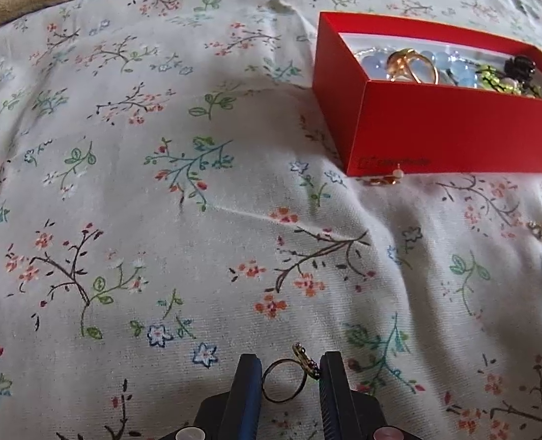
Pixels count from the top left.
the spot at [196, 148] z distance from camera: 19.4 cm
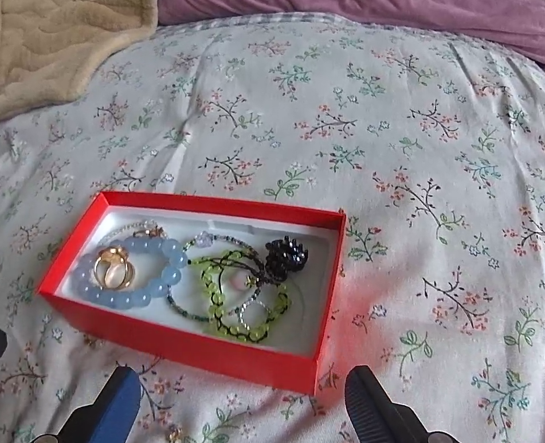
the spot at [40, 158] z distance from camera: 42.0 cm
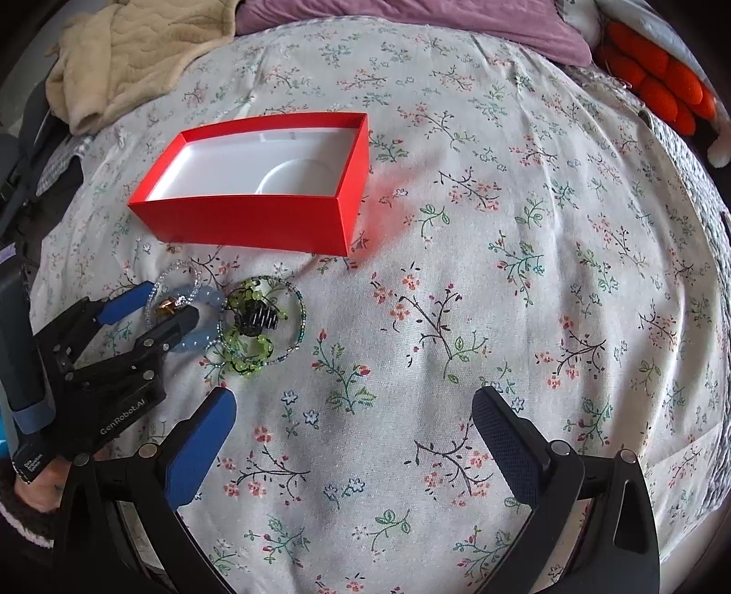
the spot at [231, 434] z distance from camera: 15.1 cm
